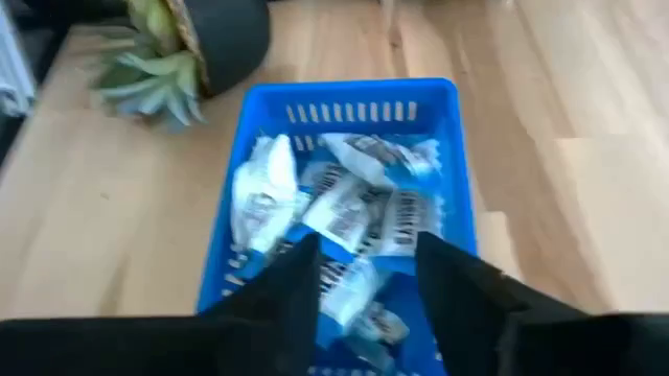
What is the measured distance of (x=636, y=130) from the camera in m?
0.216

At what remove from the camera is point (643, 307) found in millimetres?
171

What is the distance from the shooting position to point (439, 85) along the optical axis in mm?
176

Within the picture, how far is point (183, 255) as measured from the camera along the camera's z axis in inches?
8.32

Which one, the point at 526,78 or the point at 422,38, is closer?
the point at 526,78

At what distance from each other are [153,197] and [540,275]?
24.7 cm

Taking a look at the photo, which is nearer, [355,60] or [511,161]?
[511,161]

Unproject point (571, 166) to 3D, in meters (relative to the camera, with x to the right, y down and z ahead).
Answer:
(0.143, -0.013, 0.209)

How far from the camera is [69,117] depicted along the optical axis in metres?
0.277

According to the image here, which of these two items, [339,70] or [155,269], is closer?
[155,269]

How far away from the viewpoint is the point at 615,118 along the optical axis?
0.221m

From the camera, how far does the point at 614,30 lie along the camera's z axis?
0.254m

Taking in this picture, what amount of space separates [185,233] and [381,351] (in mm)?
142

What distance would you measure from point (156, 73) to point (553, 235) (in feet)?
0.833

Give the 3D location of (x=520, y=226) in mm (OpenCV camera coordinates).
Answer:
(104, 22, 197)

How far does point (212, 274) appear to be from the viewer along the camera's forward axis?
0.476ft

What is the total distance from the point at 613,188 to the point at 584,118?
0.052 m

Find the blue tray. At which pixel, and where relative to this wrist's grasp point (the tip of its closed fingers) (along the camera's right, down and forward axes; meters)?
(439,115), offset (0.042, -0.057, 0.071)
